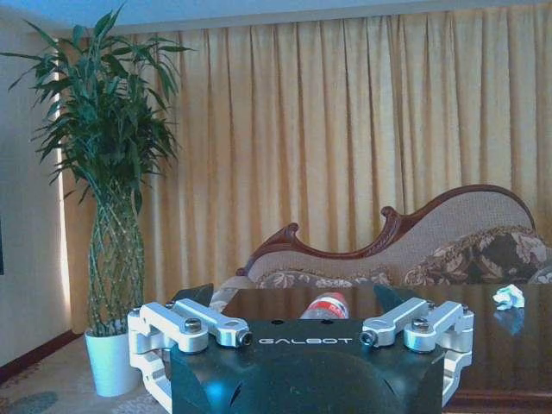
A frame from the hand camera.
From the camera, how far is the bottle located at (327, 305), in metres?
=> About 0.51 m
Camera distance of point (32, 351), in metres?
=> About 2.28 m
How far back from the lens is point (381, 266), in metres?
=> About 1.83 m
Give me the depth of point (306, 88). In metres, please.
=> About 2.49 m
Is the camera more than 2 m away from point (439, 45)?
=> Yes
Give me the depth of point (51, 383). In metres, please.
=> About 2.01 m
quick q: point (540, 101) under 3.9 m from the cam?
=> Yes
